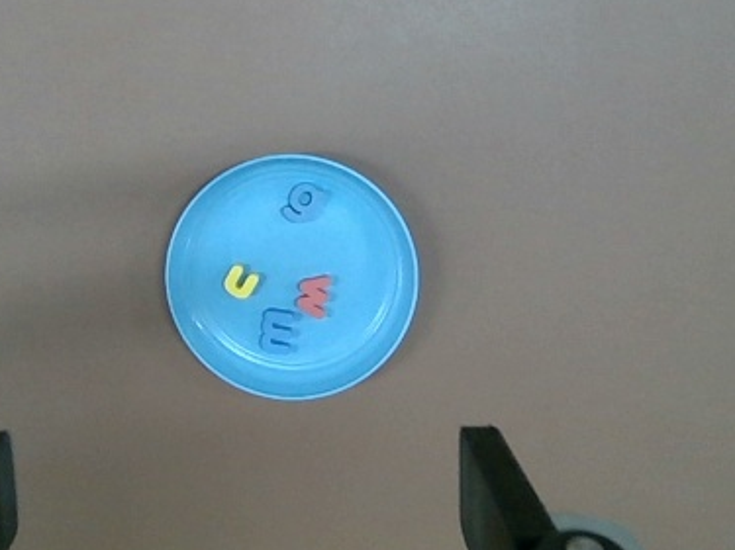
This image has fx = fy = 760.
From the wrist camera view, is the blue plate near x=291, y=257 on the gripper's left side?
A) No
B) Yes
A
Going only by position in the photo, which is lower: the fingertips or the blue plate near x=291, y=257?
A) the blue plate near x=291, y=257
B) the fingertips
B
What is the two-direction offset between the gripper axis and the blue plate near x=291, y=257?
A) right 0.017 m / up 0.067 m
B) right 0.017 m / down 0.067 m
B
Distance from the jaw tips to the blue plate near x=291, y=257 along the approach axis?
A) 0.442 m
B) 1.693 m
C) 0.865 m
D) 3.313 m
A
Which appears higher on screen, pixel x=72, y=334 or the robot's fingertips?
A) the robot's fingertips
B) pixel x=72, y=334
B
